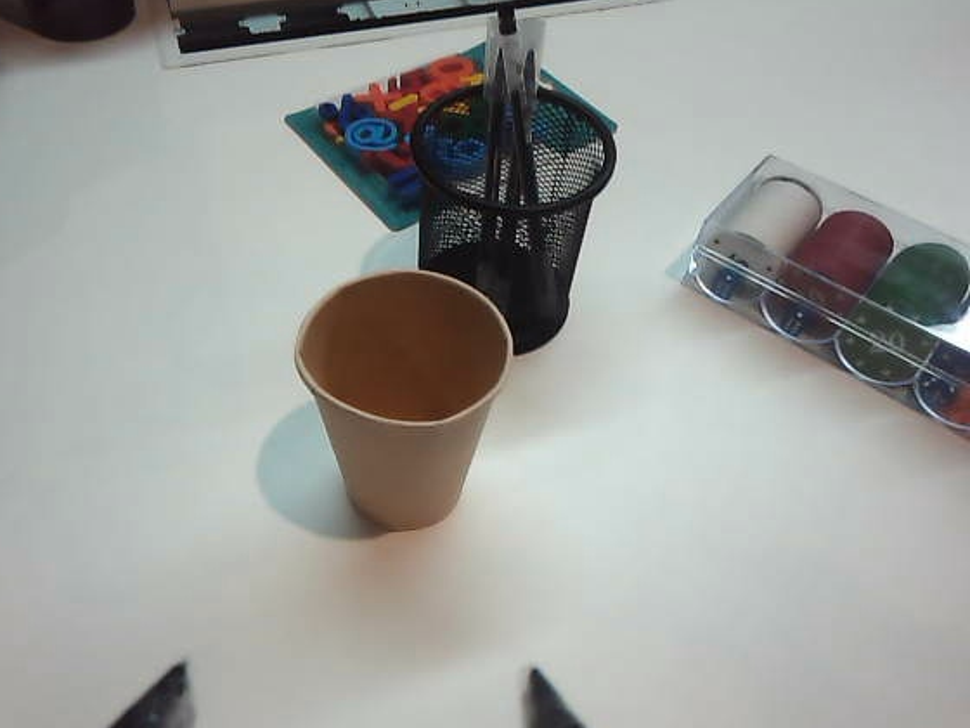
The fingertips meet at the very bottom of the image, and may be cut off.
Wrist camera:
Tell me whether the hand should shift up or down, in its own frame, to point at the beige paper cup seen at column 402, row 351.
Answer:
You'd move down.
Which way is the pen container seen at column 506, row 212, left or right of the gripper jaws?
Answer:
Pretty sure it's right.
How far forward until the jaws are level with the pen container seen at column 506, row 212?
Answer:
The pen container seen at column 506, row 212: 25.0 centimeters.
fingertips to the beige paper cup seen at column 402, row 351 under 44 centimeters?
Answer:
Yes.
